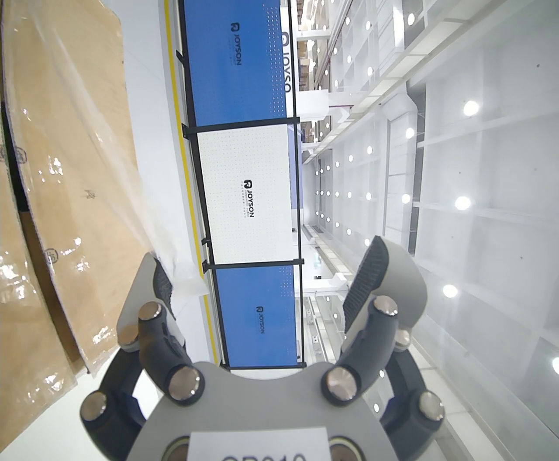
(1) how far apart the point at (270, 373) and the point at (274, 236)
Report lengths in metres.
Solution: 1.88 m
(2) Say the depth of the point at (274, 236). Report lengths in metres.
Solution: 2.42 m
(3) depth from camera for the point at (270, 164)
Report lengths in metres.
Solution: 2.21 m
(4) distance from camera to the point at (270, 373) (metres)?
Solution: 2.91 m
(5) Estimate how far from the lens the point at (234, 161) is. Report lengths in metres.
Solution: 2.22 m
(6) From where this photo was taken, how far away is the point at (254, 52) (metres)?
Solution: 1.92 m
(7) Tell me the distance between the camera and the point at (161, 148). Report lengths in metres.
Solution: 1.67 m
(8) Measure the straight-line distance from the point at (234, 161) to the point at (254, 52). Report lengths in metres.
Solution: 1.08 m
